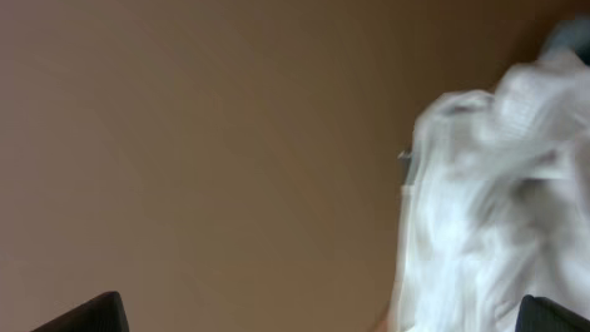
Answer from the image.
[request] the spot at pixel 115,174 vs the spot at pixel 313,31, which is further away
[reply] The spot at pixel 115,174.
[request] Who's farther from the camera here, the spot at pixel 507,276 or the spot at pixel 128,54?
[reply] The spot at pixel 128,54.
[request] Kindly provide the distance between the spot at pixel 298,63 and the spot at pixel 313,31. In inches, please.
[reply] About 1.1 inches.
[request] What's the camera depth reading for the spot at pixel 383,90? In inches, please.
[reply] About 14.0 inches.
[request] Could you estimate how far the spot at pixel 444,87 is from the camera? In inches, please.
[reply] About 14.0 inches.
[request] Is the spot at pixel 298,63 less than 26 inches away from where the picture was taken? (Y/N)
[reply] Y.
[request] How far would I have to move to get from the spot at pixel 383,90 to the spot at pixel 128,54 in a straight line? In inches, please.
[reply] About 8.2 inches.
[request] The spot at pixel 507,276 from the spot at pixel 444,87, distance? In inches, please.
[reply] About 8.6 inches.
